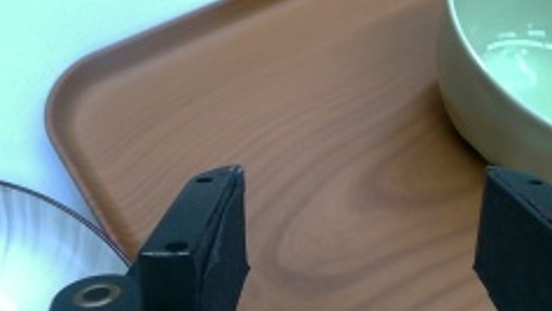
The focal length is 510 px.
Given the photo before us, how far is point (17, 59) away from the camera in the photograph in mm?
240

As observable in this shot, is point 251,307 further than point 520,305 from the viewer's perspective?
Yes

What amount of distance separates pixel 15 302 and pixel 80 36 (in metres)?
0.128

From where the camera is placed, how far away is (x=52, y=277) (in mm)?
181

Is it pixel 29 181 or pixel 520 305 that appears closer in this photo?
pixel 520 305

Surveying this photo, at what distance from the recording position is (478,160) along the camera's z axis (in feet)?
0.746

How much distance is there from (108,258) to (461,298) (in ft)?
0.437

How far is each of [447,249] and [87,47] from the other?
0.187 metres

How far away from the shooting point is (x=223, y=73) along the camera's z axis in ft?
0.797

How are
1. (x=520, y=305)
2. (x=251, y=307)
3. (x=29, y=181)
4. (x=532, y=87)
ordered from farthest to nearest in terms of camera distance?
(x=532, y=87) → (x=29, y=181) → (x=251, y=307) → (x=520, y=305)

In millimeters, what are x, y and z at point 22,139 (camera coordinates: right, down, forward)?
(-105, -6, 219)

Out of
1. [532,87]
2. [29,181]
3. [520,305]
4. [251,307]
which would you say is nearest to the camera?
[520,305]

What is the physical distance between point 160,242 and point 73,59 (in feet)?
0.626

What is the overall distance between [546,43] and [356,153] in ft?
0.375

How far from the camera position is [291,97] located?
9.40 inches

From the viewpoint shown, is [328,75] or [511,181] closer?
[511,181]

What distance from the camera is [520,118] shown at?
0.177m

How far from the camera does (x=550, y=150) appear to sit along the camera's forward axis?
180mm

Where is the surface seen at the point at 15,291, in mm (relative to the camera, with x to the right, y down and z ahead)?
(-91, 48, 182)

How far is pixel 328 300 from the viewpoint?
0.192m

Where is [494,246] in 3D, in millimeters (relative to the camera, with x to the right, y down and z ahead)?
(42, 17, 93)

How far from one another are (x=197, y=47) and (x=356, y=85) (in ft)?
0.257

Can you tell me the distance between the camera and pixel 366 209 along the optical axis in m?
0.212
